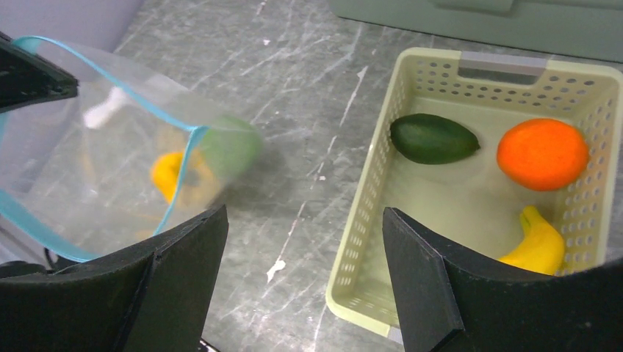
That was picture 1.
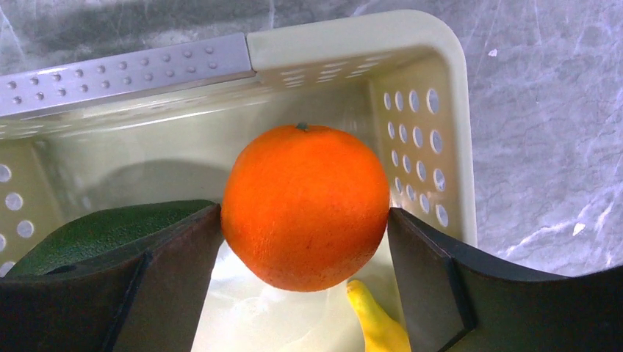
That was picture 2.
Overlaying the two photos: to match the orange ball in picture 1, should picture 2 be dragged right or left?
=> right
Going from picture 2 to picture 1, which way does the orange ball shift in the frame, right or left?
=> right
